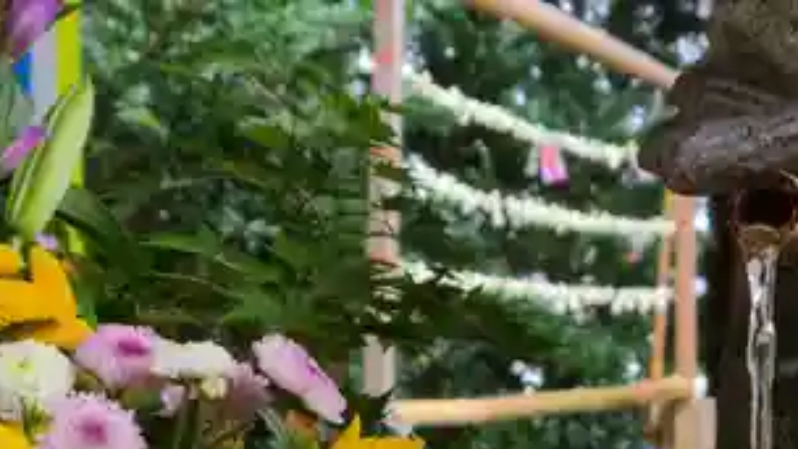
Between the white flower garland near 528,208 and the stream of water near 759,426, the object deeper in the scene is the white flower garland.
